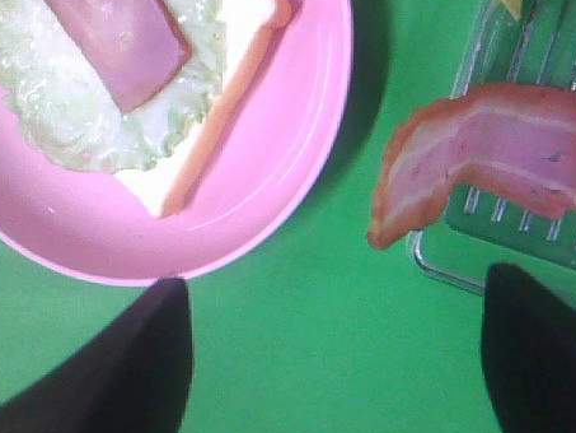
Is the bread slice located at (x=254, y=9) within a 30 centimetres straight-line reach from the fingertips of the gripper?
Yes.
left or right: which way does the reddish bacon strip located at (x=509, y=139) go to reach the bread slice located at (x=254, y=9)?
Left.
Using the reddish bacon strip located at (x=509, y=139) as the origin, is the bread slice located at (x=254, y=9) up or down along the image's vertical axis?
Up.
